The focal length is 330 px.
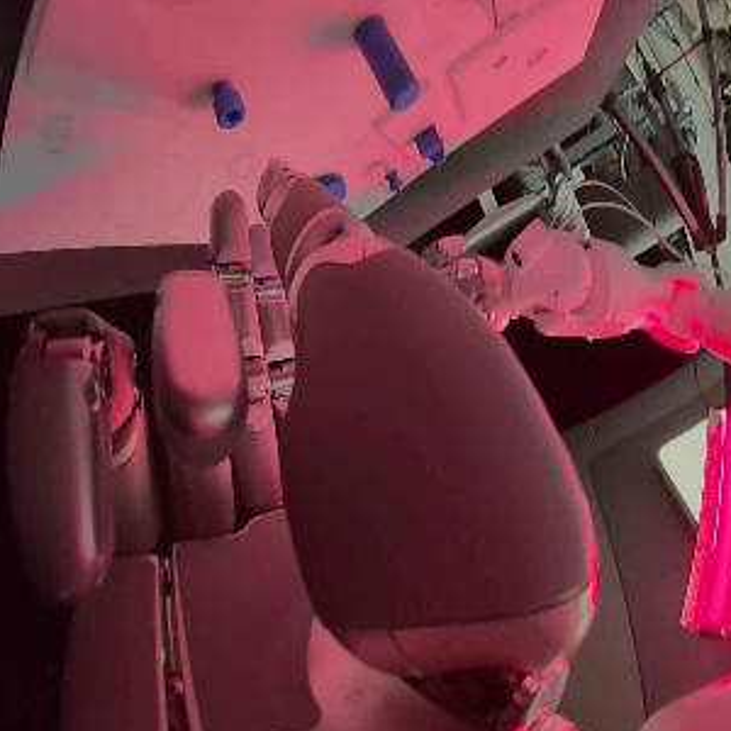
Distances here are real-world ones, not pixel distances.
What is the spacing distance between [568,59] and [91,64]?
40.9cm

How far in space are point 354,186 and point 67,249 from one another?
265 millimetres

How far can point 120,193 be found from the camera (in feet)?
0.49

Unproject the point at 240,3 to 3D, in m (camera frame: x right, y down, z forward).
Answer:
(-0.047, -0.109, 0.087)

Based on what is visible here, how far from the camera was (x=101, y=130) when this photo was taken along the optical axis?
10.4cm

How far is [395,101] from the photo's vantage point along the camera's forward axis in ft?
0.41

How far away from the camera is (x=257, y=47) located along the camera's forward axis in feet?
0.36

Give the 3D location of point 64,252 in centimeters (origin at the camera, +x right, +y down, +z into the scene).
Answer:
(-20.6, -5.5, 16.0)

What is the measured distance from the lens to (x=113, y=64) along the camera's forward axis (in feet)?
0.26

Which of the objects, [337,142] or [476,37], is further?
[337,142]

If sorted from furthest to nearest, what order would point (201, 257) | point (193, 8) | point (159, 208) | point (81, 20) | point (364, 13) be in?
1. point (201, 257)
2. point (159, 208)
3. point (364, 13)
4. point (193, 8)
5. point (81, 20)

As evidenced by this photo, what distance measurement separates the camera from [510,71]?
0.23 meters

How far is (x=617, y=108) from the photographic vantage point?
1.611 feet

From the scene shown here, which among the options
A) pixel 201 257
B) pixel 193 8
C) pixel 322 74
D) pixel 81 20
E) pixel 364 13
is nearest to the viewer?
pixel 81 20

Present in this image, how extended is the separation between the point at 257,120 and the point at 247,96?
0.072ft

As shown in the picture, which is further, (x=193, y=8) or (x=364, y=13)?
(x=364, y=13)

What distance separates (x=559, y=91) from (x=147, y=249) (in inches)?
19.62

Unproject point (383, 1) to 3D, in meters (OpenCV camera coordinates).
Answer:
(0.012, -0.141, 0.120)

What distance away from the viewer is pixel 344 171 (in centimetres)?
27.7

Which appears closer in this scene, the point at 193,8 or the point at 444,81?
the point at 193,8

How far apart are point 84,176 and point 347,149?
7.60 inches

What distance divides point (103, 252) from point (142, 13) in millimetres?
175

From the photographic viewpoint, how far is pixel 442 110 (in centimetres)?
24.6
